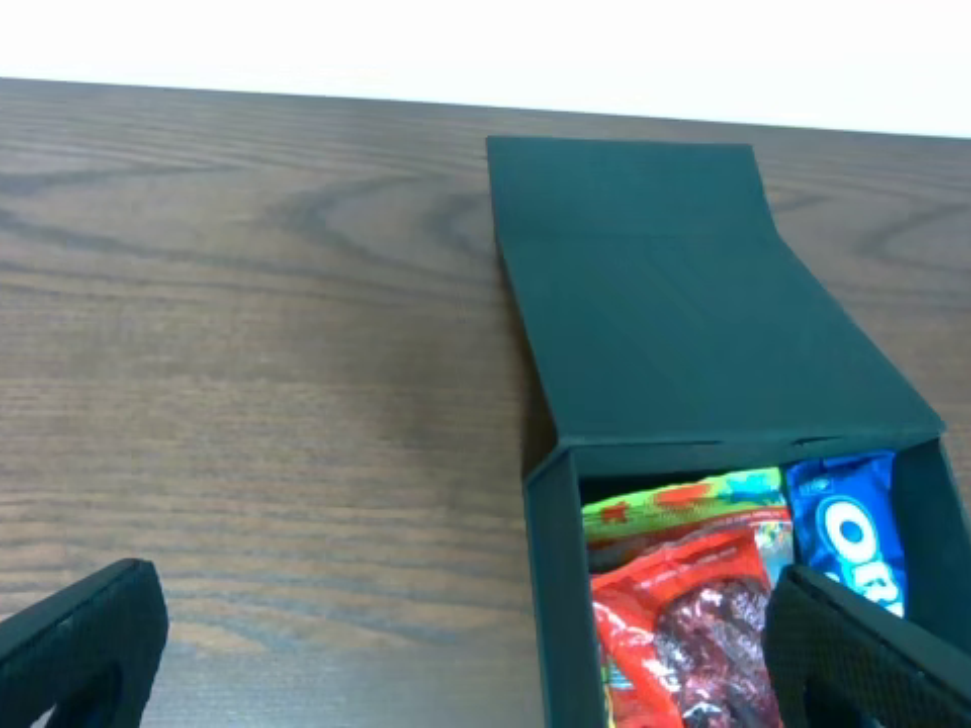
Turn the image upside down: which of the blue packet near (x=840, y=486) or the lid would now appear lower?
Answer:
the lid
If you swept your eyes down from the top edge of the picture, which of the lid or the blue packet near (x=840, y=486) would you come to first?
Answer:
the lid
